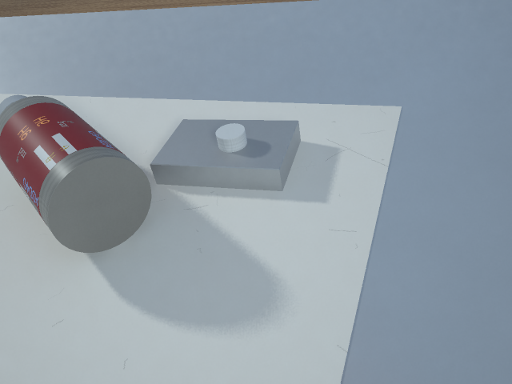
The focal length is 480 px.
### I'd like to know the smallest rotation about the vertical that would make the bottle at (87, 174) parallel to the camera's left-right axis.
52 degrees

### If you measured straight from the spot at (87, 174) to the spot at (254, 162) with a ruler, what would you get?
9.6 centimetres

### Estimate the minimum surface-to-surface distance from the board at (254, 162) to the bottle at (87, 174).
1.7 centimetres

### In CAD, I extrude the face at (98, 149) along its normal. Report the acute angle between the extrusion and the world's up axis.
25 degrees

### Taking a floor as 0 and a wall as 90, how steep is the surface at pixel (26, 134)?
23 degrees

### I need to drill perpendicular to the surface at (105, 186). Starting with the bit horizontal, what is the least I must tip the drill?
0 degrees

